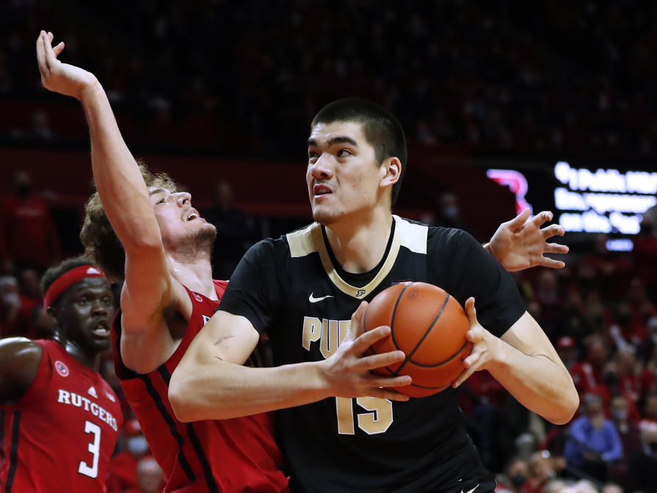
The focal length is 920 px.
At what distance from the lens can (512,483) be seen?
8671 millimetres

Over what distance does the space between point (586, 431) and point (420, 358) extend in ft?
27.7

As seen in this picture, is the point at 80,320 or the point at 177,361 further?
the point at 80,320

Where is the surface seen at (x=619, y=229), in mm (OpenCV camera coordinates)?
(5249, -305, 16607)

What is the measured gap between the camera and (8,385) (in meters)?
4.33

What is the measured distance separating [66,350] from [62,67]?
6.94 feet

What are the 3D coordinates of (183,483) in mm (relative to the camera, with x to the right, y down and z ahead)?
(-554, 900, 3504)

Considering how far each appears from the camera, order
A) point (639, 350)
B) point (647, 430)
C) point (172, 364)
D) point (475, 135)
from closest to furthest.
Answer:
point (172, 364) < point (647, 430) < point (639, 350) < point (475, 135)

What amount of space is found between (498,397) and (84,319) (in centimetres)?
689

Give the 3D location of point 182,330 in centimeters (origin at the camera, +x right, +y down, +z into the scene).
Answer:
(-57, 33, 362)

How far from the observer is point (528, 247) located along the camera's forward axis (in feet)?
13.1

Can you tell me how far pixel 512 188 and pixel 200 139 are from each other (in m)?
5.49

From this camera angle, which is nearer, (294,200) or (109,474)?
(109,474)

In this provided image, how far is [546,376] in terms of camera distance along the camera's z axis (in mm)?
3033

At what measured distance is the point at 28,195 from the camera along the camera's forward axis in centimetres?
1106

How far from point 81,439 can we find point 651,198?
568 inches

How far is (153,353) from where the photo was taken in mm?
3504

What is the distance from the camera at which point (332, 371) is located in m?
2.70

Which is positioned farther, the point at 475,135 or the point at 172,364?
the point at 475,135

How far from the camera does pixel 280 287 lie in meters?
3.36

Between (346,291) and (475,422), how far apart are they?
698 cm

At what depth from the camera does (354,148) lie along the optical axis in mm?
3340

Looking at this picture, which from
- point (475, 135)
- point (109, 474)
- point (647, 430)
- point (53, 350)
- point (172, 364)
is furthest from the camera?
point (475, 135)
